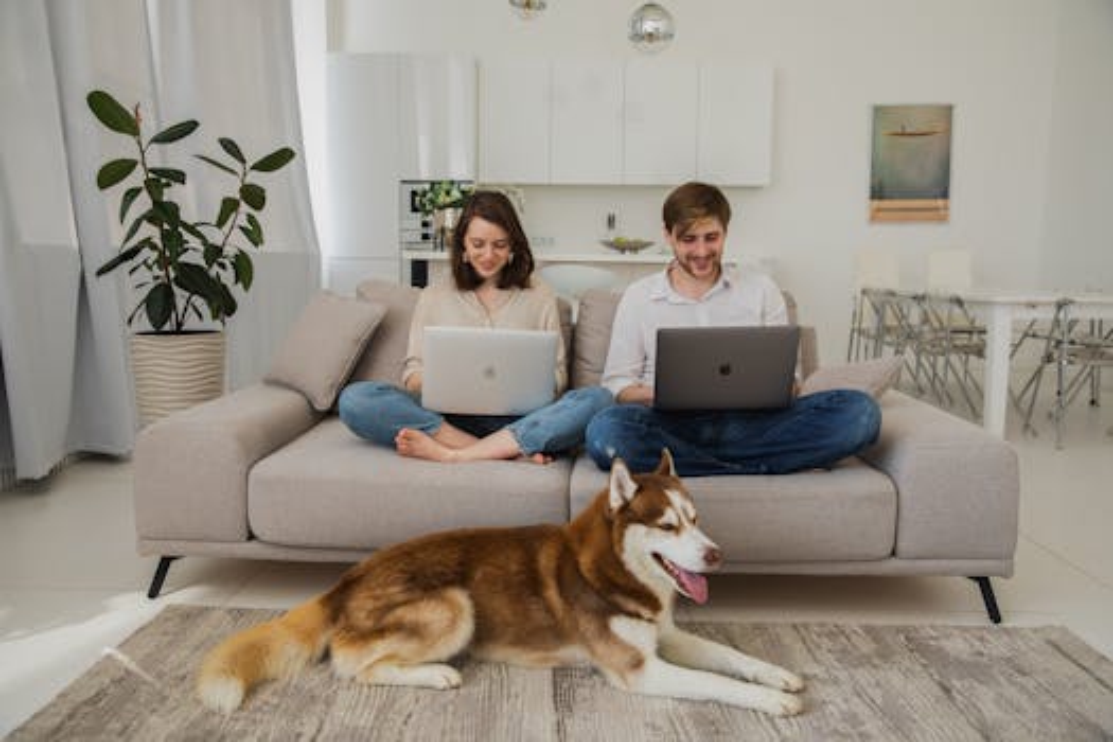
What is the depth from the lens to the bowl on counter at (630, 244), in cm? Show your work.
Opposite edges: (601, 240), (650, 246)
Real size across the view ≈ 34.0 cm
Size in the image = sqrt((650 - 601)^2 + (246 - 240)^2) = 49 px
Focal length ≈ 910 px
Distance from the camera = focal length * real size / size in the image = 910 * 34.0 / 49 = 631.4 cm
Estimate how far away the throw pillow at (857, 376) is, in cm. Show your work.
Opposite edges: (799, 391), (899, 374)
Real size across the view ≈ 29.0 cm
Size in the image = sqrt((899 - 799)^2 + (391 - 374)^2) = 101 px
Distance from the camera = focal length * real size / size in the image = 910 * 29.0 / 101 = 261.3 cm
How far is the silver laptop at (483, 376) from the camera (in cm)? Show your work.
Opposite edges: (421, 369), (558, 374)
Real size across the view ≈ 36.2 cm
Size in the image = sqrt((558 - 421)^2 + (374 - 369)^2) = 137 px
Distance from the camera = focal length * real size / size in the image = 910 * 36.2 / 137 = 240.5 cm
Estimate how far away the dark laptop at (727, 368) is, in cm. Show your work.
Opposite edges: (654, 368), (798, 368)
Real size across the view ≈ 35.6 cm
Size in the image = 798 - 654 = 144 px
Distance from the camera = focal length * real size / size in the image = 910 * 35.6 / 144 = 225.0 cm
